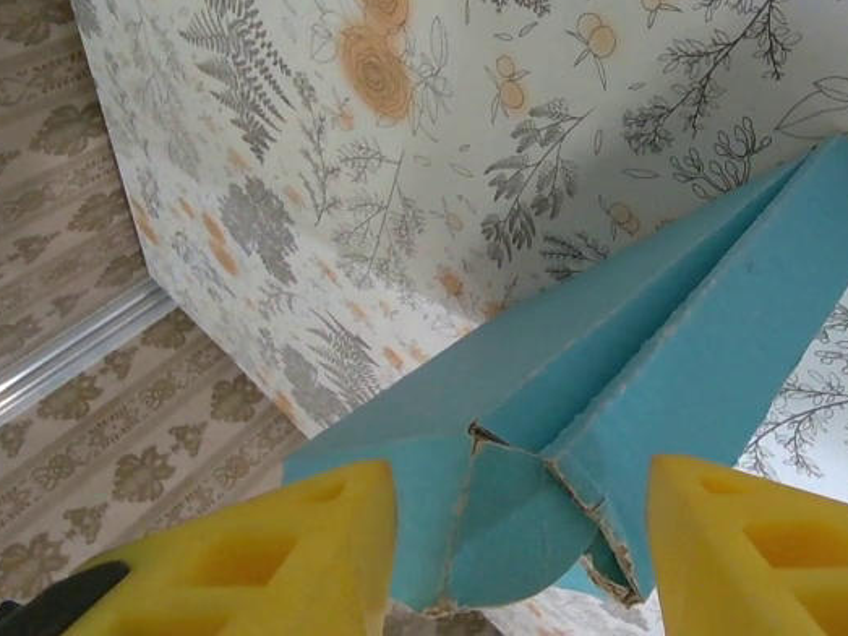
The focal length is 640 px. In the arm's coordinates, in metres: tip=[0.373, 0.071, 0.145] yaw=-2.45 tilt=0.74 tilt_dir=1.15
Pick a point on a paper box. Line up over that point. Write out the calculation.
Paper box: at (521, 437)
Going straight down, the gripper lands at: (828, 114)
Error right in the image ≈ -0.008 m
Error up in the image ≈ -0.006 m
Image right, in the arm's axes = (cos(yaw), sin(yaw)) = (cos(-2.45), sin(-2.45)) = (-0.770, -0.638)
Image up, in the arm's axes = (-sin(yaw), cos(yaw)) = (0.638, -0.770)
Move = error right × image right + error up × image up = -0.008 × (-0.770, -0.638) + (-0.006) × (0.638, -0.770) = (0.002, 0.010) m
Goal = tip + move = (0.373, 0.071) + (0.002, 0.010) = (0.375, 0.081) m
Length of the move = √(0.002² + 0.010²) = 0.010 m
Lined up already (within 0.02 m)? 0.010 < 0.02, so yes
